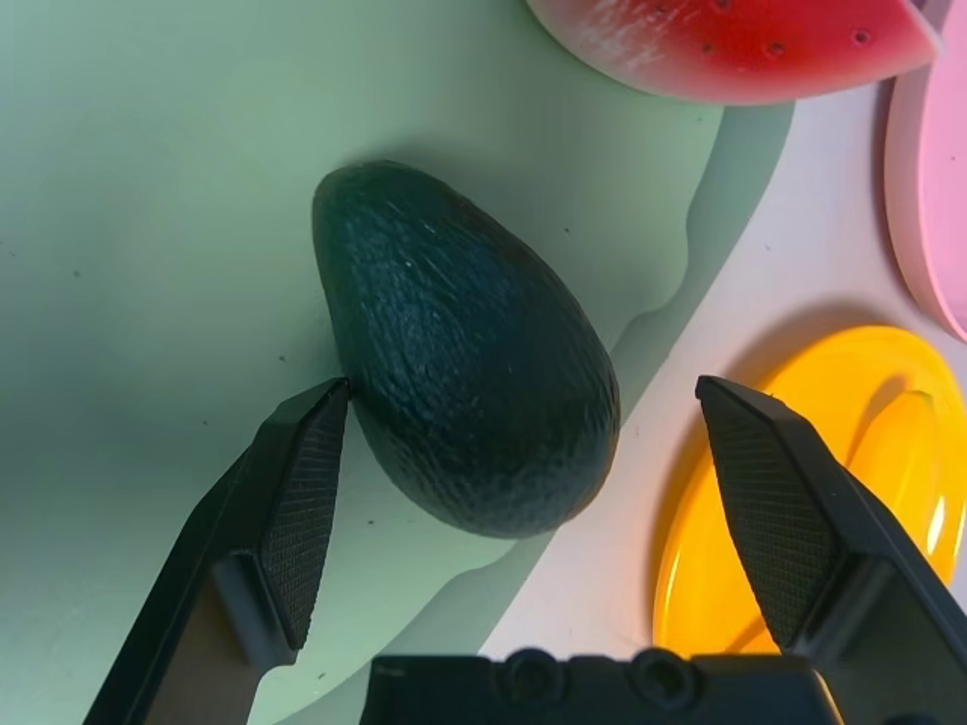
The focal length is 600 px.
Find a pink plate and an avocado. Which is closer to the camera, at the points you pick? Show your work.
Pink plate: at (911, 174), depth ≈ 22.0 cm
Avocado: at (478, 369), depth ≈ 12.2 cm
Compare the depths: 12.2 < 22.0
Closer: avocado
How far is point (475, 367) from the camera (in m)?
0.122
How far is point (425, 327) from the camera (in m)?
0.123
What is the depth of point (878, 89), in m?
0.224
